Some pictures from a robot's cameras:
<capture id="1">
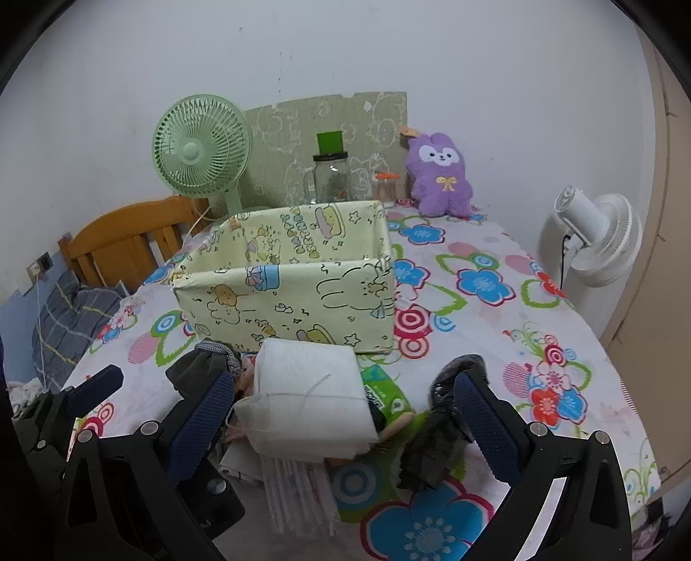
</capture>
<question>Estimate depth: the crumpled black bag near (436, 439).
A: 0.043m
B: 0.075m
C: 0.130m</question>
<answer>C</answer>
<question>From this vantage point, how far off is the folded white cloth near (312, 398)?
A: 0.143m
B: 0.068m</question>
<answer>A</answer>
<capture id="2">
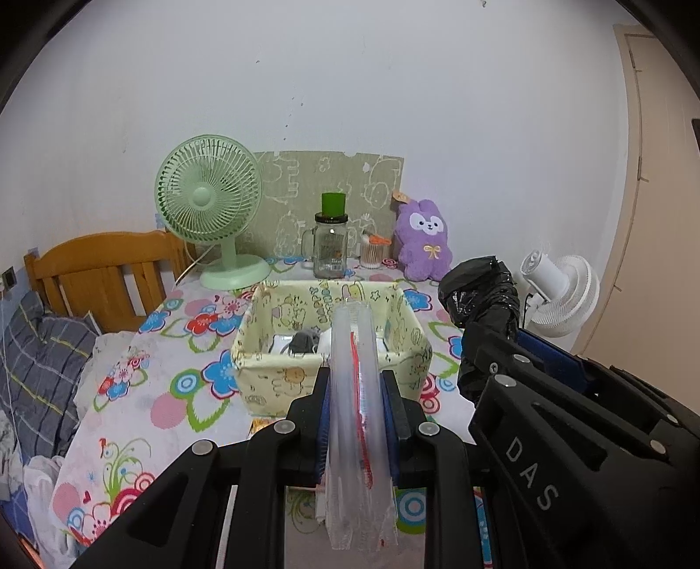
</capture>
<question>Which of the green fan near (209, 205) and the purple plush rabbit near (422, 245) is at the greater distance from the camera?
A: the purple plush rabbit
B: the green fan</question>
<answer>A</answer>
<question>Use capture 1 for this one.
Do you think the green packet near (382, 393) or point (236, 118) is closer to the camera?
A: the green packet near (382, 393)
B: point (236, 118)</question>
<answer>A</answer>
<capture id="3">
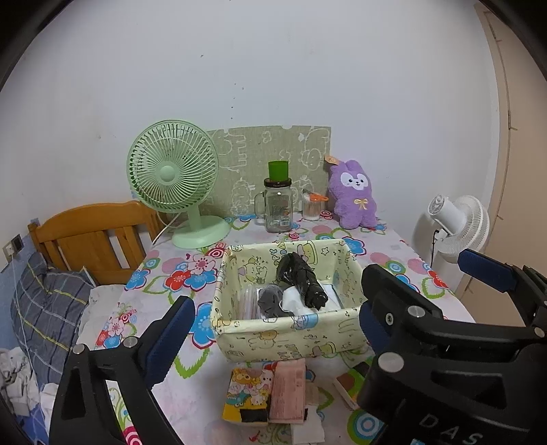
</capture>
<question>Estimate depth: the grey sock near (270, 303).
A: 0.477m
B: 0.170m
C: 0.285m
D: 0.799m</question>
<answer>C</answer>
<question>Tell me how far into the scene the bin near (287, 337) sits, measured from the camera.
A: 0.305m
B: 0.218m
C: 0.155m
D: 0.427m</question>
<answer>B</answer>
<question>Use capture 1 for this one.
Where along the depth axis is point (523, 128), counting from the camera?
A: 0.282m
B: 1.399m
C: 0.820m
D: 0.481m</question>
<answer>D</answer>
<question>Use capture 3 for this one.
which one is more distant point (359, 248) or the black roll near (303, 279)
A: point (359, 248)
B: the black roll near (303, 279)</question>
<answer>A</answer>
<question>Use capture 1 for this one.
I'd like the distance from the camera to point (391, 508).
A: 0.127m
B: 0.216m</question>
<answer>A</answer>
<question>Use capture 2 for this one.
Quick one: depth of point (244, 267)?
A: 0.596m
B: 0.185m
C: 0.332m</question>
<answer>A</answer>
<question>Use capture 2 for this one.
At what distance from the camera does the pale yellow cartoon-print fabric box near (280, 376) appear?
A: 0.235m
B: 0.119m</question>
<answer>A</answer>
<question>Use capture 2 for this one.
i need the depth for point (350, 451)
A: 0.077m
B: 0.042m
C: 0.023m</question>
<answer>A</answer>
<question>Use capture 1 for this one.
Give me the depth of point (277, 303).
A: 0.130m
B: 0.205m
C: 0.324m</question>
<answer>B</answer>
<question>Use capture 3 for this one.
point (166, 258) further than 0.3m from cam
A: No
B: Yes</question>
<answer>B</answer>
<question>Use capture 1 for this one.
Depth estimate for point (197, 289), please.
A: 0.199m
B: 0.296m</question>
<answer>A</answer>
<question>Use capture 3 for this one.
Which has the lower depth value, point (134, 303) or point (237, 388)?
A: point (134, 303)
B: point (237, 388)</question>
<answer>B</answer>
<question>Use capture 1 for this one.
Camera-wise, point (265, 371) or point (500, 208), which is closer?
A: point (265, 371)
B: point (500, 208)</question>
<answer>A</answer>
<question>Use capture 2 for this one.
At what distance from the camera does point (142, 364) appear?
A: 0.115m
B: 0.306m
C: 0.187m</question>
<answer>B</answer>
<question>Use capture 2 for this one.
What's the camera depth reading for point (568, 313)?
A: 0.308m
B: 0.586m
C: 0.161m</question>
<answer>B</answer>
